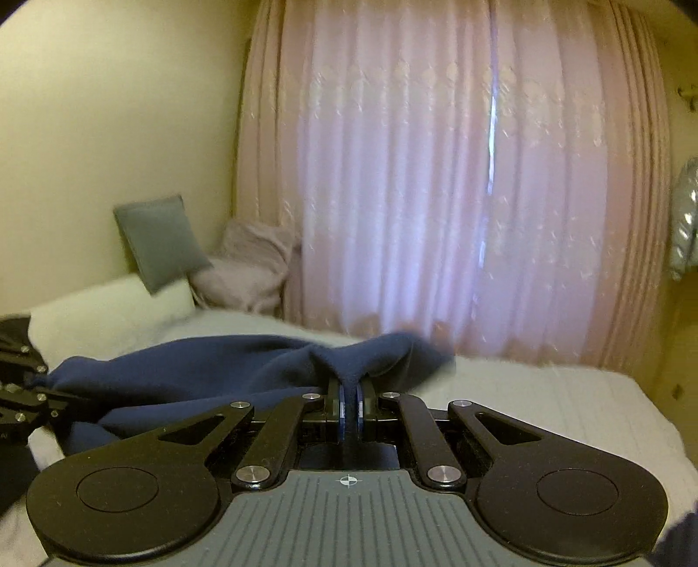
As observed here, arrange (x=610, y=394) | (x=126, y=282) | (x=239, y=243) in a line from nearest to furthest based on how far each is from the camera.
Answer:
1. (x=610, y=394)
2. (x=126, y=282)
3. (x=239, y=243)

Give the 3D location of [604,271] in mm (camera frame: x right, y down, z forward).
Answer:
(1380, -142, 1364)

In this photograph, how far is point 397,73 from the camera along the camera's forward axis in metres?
1.432

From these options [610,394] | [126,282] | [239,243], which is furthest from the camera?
[239,243]

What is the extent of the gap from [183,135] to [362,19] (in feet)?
3.918

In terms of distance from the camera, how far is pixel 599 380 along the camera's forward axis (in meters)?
0.979

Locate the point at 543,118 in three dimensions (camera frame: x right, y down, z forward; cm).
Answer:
(101.4, -92.2, 128.7)

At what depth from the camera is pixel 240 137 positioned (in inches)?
65.06

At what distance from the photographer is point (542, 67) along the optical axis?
1211 mm

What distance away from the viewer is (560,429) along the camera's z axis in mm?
753

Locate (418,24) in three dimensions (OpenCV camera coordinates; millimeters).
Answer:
(399, -1499, 1314)

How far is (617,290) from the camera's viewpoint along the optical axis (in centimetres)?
136.6

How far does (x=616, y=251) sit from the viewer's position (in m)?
1.319

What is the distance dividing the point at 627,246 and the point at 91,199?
2618 millimetres

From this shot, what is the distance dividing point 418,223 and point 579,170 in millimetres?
929

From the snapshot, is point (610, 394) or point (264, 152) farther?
point (264, 152)

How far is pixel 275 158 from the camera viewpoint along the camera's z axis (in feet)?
5.441

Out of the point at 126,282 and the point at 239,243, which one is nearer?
the point at 126,282

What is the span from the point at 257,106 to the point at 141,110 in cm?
65.4

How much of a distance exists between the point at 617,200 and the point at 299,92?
1816 millimetres

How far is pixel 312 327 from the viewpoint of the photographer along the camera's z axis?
1891mm

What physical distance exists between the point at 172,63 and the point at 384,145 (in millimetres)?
1282
